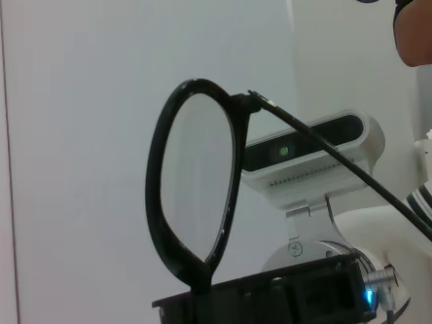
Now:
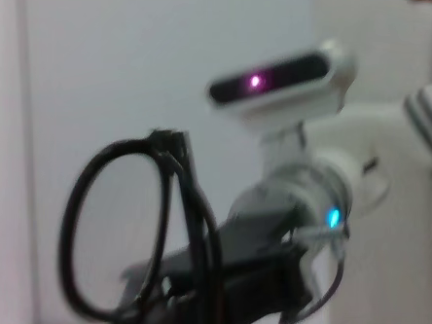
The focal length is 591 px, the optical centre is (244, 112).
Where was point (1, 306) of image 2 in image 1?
out of view
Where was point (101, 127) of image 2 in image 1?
[89, 216]
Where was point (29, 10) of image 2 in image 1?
[13, 101]
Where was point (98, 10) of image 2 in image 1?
[83, 97]
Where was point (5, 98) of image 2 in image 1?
out of view
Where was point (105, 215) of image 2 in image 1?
[95, 309]
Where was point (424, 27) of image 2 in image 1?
[406, 88]
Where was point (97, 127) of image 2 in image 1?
[85, 217]
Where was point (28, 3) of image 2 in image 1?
[12, 94]
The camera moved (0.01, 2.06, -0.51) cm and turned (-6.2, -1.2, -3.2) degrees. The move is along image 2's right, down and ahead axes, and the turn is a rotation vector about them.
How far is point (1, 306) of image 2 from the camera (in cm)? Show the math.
Match in image 1: out of view, so can't triangulate
Depth by eye ≈ 73.8 cm
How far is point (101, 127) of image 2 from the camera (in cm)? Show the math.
Match in image 1: (89, 216)
Lens distortion: small
Without the rotation = (89, 216) rotated by (6.2, 1.2, 3.2) degrees = (100, 142)
Shift in y = 142 − 127 = 15 px
Pixels from centre = 142 − 112 = 30 px
Depth = (focal length × move down − pixels from centre × move ahead) ÷ shift = (591 × 2.06 − 30 × (-0.51)) ÷ 15 = (1217.46 − (-15.3)) ÷ 15 = 1232.76 ÷ 15 = 82.2 cm
